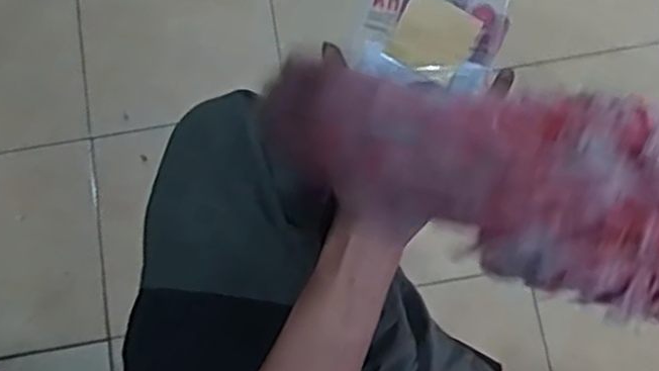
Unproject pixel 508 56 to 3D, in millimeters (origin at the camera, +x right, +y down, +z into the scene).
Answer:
(264, -190, 1112)

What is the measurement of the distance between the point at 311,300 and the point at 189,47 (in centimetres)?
73.7

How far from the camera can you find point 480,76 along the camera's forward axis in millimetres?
501

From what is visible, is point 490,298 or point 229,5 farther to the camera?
point 229,5

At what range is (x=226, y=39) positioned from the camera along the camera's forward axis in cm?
116.4

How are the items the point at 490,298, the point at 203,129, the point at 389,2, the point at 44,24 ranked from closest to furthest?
the point at 389,2 → the point at 203,129 → the point at 490,298 → the point at 44,24

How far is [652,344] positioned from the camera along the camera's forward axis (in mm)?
1040

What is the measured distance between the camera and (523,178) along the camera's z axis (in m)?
0.422

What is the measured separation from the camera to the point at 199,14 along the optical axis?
1.172 metres

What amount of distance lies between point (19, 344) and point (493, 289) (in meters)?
0.649

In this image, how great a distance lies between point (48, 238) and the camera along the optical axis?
41.85 inches

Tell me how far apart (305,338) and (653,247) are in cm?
22.6

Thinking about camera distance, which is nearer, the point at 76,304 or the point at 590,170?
the point at 590,170

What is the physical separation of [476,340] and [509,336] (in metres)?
0.045

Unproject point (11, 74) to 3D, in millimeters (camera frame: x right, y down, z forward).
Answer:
(-462, -162, 1111)

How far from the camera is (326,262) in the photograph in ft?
1.705

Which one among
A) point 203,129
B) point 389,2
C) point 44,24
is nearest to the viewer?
point 389,2

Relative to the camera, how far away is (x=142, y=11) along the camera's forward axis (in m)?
1.168

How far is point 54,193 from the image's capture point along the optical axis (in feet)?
3.533

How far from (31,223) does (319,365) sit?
701mm

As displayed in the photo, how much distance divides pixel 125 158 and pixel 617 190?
828 millimetres

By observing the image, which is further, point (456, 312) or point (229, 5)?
point (229, 5)

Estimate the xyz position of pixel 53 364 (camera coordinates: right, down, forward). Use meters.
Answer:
(-0.376, 0.243, 1.034)
